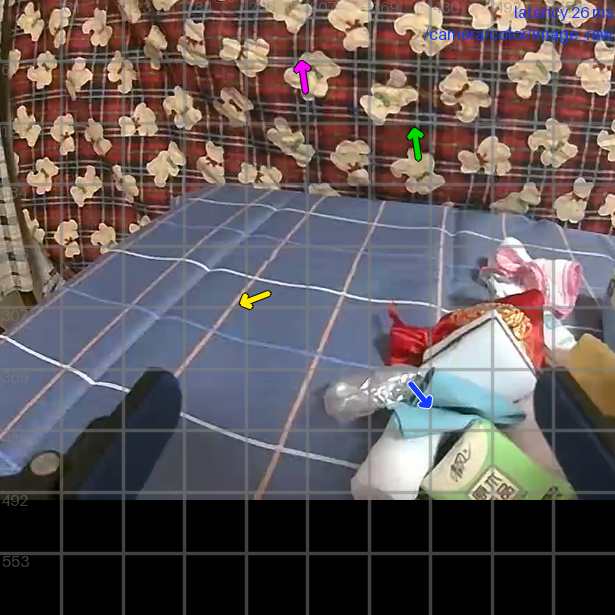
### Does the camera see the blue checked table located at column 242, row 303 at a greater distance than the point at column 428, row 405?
Yes.

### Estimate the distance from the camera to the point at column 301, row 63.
Approximately 548 mm.

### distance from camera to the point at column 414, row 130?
553 mm.

